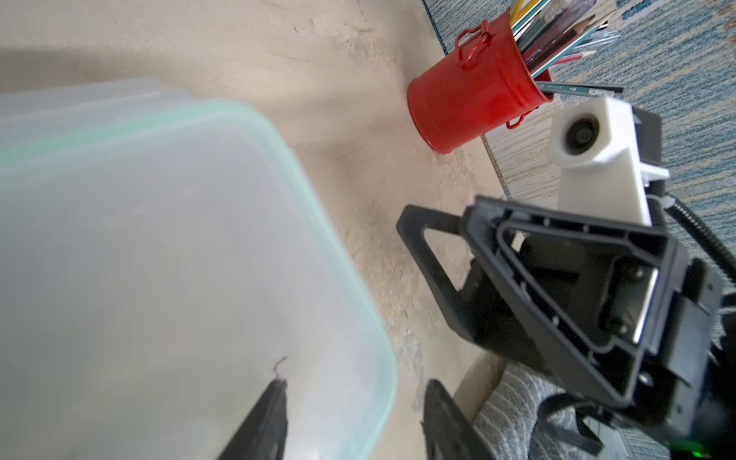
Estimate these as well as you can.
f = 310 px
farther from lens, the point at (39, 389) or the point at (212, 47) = the point at (212, 47)
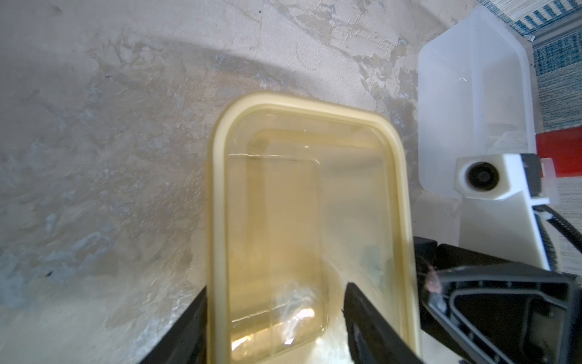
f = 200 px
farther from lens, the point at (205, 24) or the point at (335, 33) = the point at (335, 33)
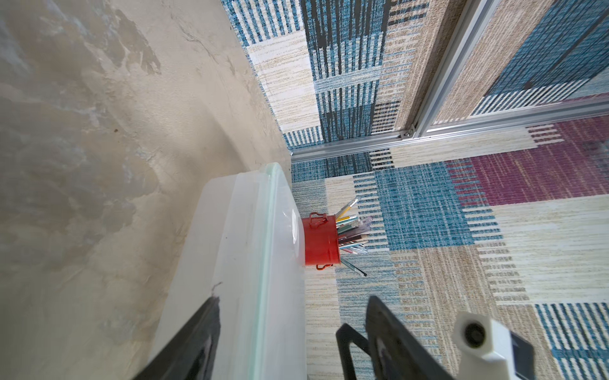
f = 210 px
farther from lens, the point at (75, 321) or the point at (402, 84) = the point at (402, 84)
